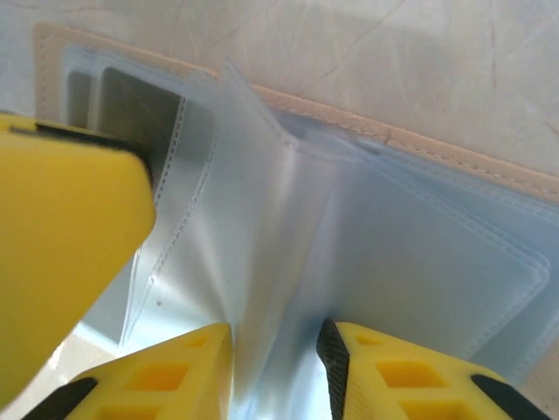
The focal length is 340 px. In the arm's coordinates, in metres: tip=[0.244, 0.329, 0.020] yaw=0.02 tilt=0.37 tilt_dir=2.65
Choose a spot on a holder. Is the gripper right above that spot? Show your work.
Holder: pixel (454, 157)
Going straight down, the gripper lands at: (280, 340)
Error right in the image ~ 0.038 m
Error up in the image ~ 0.049 m
Image right, in the arm's axes = (cos(yaw), sin(yaw)) = (cos(0.02), sin(0.02)) = (1.000, 0.020)
Image up, in the arm's axes = (-sin(yaw), cos(yaw)) = (-0.020, 1.000)
Move = error right * image right + error up * image up = 0.038 * (1.000, 0.020) + 0.049 * (-0.020, 1.000) = (0.037, 0.050) m
New position = tip + move = (0.244, 0.329) + (0.037, 0.050) = (0.281, 0.379) m
Length of the move = sqrt(0.037**2 + 0.050**2) = 0.062 m
Lined up (within 0.02 m)? 0.062 >= 0.02, so no
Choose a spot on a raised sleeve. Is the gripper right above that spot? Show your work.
Raised sleeve: pixel (253, 201)
Going straight down, the gripper lands at: (280, 340)
Error right in the image ~ -0.007 m
Error up in the image ~ 0.037 m
Image right, in the arm's axes = (cos(yaw), sin(yaw)) = (cos(0.02), sin(0.02)) = (1.000, 0.020)
Image up, in the arm's axes = (-sin(yaw), cos(yaw)) = (-0.020, 1.000)
Move = error right * image right + error up * image up = -0.007 * (1.000, 0.020) + 0.037 * (-0.020, 1.000) = (-0.008, 0.037) m
New position = tip + move = (0.244, 0.329) + (-0.008, 0.037) = (0.236, 0.366) m
Length of the move = sqrt((-0.008)**2 + 0.037**2) = 0.038 m
Lined up (within 0.02 m)? 0.038 >= 0.02, so no
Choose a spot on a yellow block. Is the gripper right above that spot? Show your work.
Yellow block: pixel (61, 227)
Going straight down, the gripper lands at: (280, 340)
Error right in the image ~ -0.016 m
Error up in the image ~ 0.044 m
Image right, in the arm's axes = (cos(yaw), sin(yaw)) = (cos(0.02), sin(0.02)) = (1.000, 0.020)
Image up, in the arm's axes = (-sin(yaw), cos(yaw)) = (-0.020, 1.000)
Move = error right * image right + error up * image up = -0.016 * (1.000, 0.020) + 0.044 * (-0.020, 1.000) = (-0.017, 0.044) m
New position = tip + move = (0.244, 0.329) + (-0.017, 0.044) = (0.227, 0.373) m
Length of the move = sqrt((-0.017)**2 + 0.044**2) = 0.047 m
Lined up (within 0.02 m)? 0.047 >= 0.02, so no
